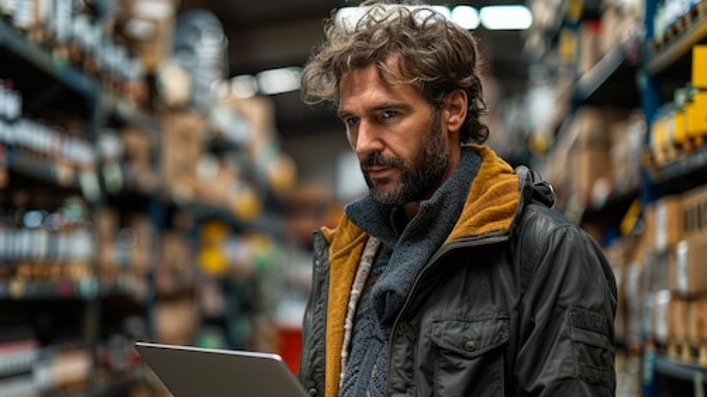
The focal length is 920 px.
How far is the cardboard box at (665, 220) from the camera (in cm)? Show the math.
Edges: (662, 198), (662, 250)
Real span ≈ 18.1 cm
Apparent span = 250 - 198 = 52 px
Depth = focal length * real span / apparent span = 920 * 18.1 / 52 = 320.2 cm
